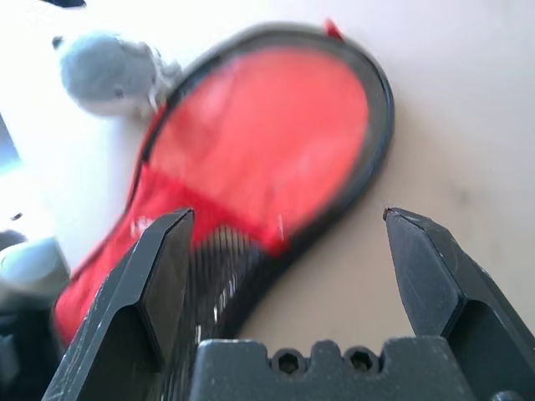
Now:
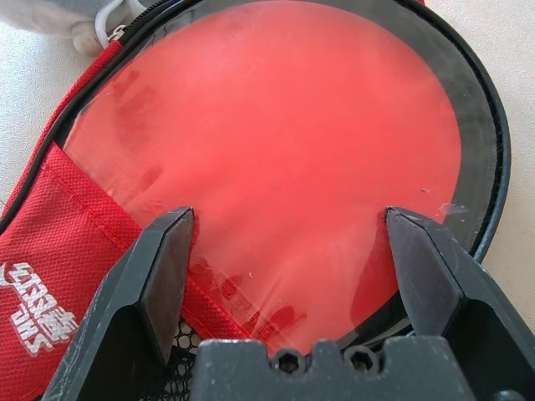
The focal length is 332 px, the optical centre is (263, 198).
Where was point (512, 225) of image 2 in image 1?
[408, 154]
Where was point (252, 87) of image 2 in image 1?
[244, 120]
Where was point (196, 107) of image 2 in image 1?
[215, 139]
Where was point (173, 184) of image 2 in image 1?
[210, 180]
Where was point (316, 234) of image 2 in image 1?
[292, 185]
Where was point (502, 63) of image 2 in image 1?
[391, 67]
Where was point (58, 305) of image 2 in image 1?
hidden
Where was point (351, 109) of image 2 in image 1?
[302, 116]
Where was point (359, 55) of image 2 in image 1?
[303, 87]
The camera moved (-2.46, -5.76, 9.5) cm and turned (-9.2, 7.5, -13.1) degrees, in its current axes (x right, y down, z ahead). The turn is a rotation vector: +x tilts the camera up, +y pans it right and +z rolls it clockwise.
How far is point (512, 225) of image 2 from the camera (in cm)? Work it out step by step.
Same point in image 1: (408, 154)
Lens distortion: small
Corrected for the turn = (408, 154) rotated by (9.2, -7.5, 13.1) degrees = (374, 131)
Shift in x = 374 − 512 = -138 px
Pixels from centre = 374 − 263 = 111 px
Depth = (focal length × move right − pixels from centre × move ahead) / shift = (332 × (-2.46) − 111 × 9.5) / (-138) = (-816.72 − 1054.5) / (-138) = -1871.22 / (-138) = 13.6 cm
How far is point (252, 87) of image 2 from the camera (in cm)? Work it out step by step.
Same point in image 1: (244, 120)
Lens distortion: small
Corrected for the turn = (244, 120) rotated by (9.2, -7.5, 13.1) degrees = (224, 52)
Shift in y = 52 − 87 = -35 px
Pixels from centre = 52 − 198 = -146 px
Depth = (focal length × move down − pixels from centre × move ahead) / shift = (332 × (-5.76) − (-146) × 9.5) / (-35) = (-1912.32 − (-1387)) / (-35) = -525.32 / (-35) = 15.0 cm
